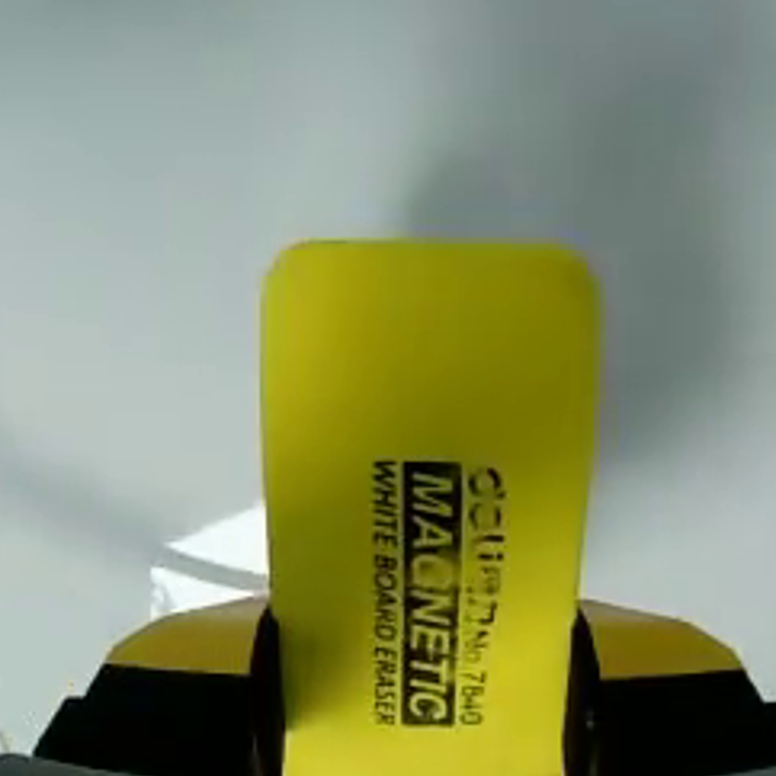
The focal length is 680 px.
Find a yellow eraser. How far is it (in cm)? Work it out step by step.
Pixel: (431, 367)
Edges: (270, 546), (582, 546)
Size in pixels = 582 - 270 = 312 px
Physical size ≈ 4.7 cm
Depth = focal length · physical size / size in pixels = 680 · 4.7 / 312 = 10.2 cm
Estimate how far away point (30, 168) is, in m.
0.178
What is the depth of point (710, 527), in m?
0.179
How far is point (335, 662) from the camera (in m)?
0.095
